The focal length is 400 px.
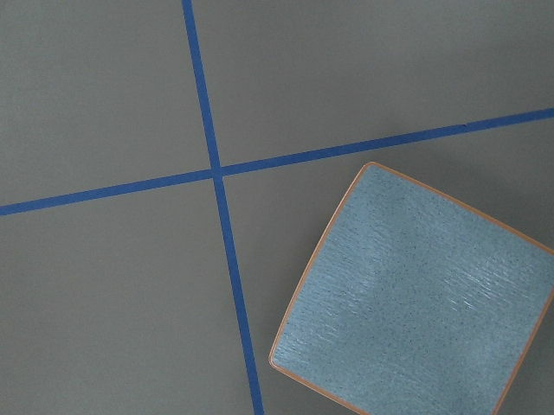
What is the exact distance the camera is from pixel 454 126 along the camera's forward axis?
0.433 metres

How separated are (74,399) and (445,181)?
0.457 meters

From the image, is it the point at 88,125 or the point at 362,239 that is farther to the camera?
the point at 88,125

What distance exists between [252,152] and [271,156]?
0.021 m

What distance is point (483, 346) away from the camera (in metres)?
0.368

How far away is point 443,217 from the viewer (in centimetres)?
37.1

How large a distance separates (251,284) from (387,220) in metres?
0.156

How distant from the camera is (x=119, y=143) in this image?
43.1 cm

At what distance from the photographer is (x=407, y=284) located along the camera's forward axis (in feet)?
1.230

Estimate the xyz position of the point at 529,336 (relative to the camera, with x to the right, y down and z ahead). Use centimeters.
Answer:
(23.1, 11.7, 36.6)

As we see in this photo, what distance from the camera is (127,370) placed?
1.390 ft

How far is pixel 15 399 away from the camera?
422 mm

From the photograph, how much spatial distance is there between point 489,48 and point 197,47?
31.7cm

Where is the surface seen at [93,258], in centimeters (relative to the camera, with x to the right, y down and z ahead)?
(-19.6, 5.2, 42.7)

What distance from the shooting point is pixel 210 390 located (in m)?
0.423

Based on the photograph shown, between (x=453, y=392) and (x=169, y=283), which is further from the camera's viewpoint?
(x=169, y=283)

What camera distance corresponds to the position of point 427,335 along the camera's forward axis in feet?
1.214

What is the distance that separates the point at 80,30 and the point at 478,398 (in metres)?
0.544

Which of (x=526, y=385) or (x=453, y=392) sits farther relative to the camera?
(x=526, y=385)

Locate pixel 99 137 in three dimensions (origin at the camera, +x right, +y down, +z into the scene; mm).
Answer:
(-191, -77, 431)
